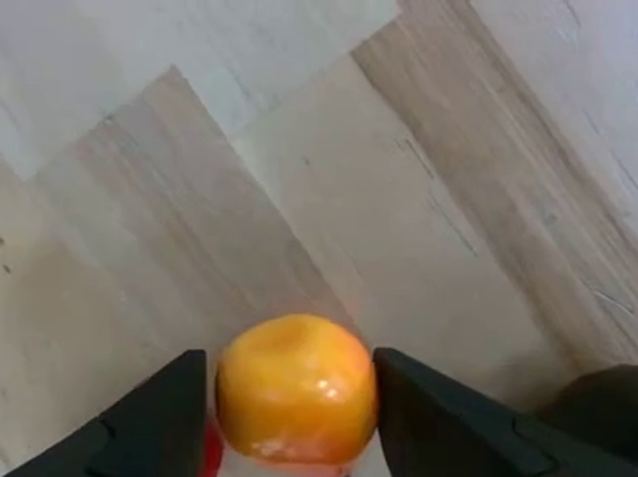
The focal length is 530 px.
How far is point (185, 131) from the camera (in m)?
0.113
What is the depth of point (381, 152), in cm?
10.9
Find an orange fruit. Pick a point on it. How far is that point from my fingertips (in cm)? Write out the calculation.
Where the fingertips would meet: at (300, 379), depth ≈ 10.9 cm
Orange fruit: at (295, 390), depth ≈ 9.4 cm
Ahead = object depth − fingertip depth = 9.4 − 10.9 = -1.5 cm
Right of the fingertips ≈ -0.2 cm
Down from the fingertips ≈ 0.0 cm
Distance = √(ahead² + right² + down²) = √((-1.5)² + (-0.2)² + 0.0²) = 1.5 cm
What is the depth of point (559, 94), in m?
0.103
